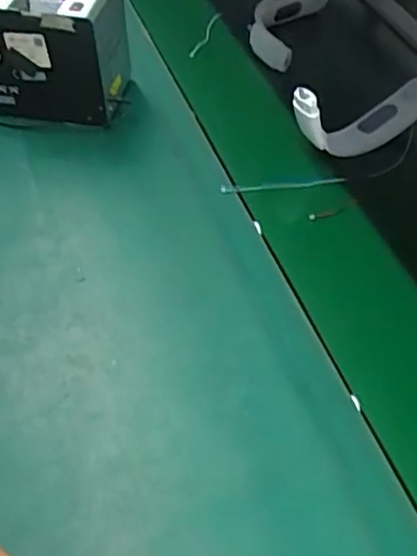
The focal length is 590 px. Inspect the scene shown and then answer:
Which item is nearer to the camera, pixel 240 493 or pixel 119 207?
pixel 240 493

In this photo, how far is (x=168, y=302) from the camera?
62.0cm

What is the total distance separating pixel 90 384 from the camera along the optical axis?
554mm

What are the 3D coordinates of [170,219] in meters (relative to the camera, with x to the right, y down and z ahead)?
(-0.045, -0.068, 0.718)

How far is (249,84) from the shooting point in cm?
99.7

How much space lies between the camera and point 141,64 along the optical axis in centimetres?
91.3

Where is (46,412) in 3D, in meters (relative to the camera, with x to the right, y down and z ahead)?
(-0.146, 0.121, 0.534)

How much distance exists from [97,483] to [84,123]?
0.506 metres

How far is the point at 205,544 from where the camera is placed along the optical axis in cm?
46.7

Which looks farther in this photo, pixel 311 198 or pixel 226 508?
pixel 311 198

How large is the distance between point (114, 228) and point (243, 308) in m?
0.197

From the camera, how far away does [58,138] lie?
82.7 centimetres

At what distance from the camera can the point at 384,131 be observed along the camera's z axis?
83.6cm

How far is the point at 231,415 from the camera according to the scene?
541 mm

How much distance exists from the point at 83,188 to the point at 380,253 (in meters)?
0.383

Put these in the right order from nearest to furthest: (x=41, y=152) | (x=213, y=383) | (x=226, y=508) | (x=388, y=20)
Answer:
(x=226, y=508) → (x=213, y=383) → (x=41, y=152) → (x=388, y=20)

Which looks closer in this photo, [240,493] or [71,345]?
[240,493]

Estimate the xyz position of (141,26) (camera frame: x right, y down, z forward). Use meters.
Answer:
(-0.109, -0.410, 1.011)

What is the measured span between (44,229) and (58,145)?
16.7cm

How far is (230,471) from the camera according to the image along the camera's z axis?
0.508 metres

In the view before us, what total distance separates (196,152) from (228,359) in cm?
34.0

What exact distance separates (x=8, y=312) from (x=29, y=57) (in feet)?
1.119

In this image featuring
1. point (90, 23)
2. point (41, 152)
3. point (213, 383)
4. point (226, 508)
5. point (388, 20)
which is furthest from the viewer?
point (388, 20)
